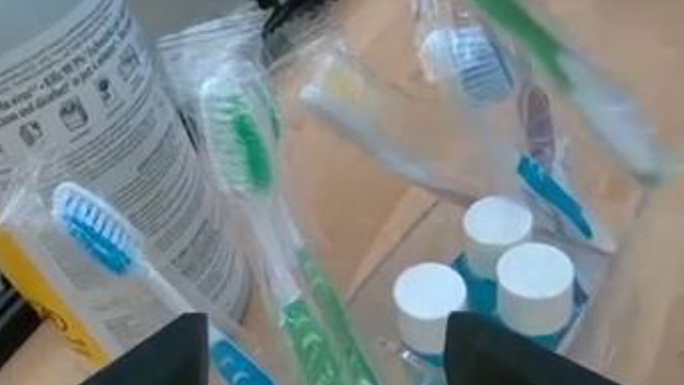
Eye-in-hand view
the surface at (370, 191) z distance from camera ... 15.3 inches
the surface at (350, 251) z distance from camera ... 14.1 inches
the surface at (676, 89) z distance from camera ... 15.7 inches
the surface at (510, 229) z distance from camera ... 8.7 inches
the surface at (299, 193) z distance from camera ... 15.7 inches
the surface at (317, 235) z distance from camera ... 14.6 inches
